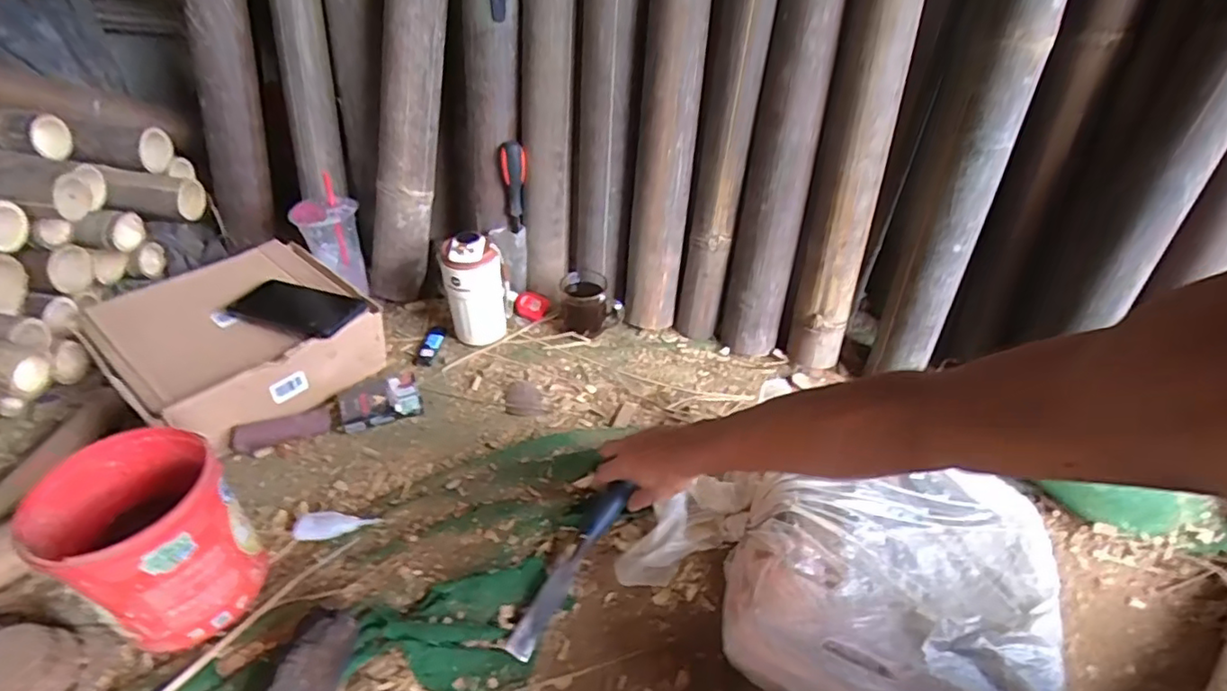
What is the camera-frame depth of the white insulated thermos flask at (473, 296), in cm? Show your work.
Edges: (463, 231), (487, 345)
True span across the view ≈ 16.9 cm
Span in pixels = √((487 - 463)² + (345 - 231)²) = 116 px
Focal length ≈ 610 px
Distance from the camera = focal length × true span / span in pixels = 610 × 16.9 / 116 = 88.9 cm
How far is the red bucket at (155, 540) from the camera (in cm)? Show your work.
Edges: (78, 450), (206, 640)
True span across the view ≈ 21.2 cm
Span in pixels = √((206 - 78)² + (640 - 450)²) = 229 px
Distance from the camera = focal length × true span / span in pixels = 610 × 21.2 / 229 = 56.5 cm
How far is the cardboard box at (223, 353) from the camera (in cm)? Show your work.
Edges: (119, 395), (375, 301)
True span across the view ≈ 36.0 cm
Span in pixels = √((375 - 119)² + (395 - 301)²) = 273 px
Distance from the camera = focal length × true span / span in pixels = 610 × 36.0 / 273 = 80.4 cm
